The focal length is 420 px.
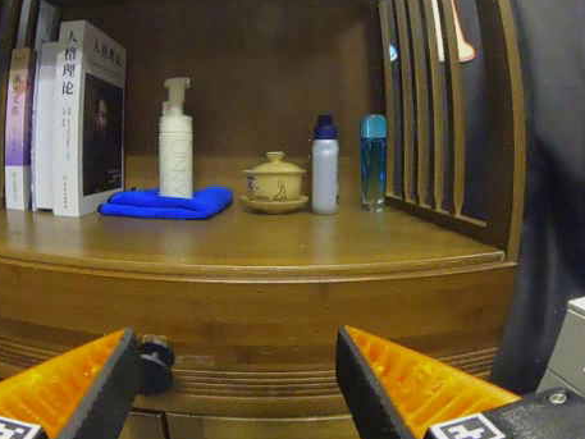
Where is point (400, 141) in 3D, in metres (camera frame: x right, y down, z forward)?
(0.156, -0.123, 0.578)

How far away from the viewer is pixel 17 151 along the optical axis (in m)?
0.433

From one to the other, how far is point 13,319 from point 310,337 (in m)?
0.224

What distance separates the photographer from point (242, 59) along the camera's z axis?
593mm

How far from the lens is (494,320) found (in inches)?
11.59

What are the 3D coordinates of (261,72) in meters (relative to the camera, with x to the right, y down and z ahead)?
(-0.044, -0.255, 0.600)

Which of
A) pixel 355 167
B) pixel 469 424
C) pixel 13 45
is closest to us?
pixel 469 424

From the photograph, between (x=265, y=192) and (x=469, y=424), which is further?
(x=265, y=192)

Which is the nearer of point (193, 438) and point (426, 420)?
point (426, 420)

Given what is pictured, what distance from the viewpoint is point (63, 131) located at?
422 mm

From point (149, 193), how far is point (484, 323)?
40.5 cm

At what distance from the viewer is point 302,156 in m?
0.631

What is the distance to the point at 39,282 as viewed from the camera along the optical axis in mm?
264

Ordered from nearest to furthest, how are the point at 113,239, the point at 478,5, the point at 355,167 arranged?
1. the point at 478,5
2. the point at 113,239
3. the point at 355,167

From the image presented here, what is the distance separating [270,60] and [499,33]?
0.403m

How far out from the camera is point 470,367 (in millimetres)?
299

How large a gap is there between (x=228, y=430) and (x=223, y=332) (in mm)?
106

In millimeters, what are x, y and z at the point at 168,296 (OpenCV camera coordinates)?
(-82, 62, 271)

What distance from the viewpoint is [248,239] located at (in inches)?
14.72

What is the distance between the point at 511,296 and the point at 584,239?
0.885 m

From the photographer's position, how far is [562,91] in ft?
3.086

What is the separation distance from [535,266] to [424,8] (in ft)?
3.255

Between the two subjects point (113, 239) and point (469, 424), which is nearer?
point (469, 424)
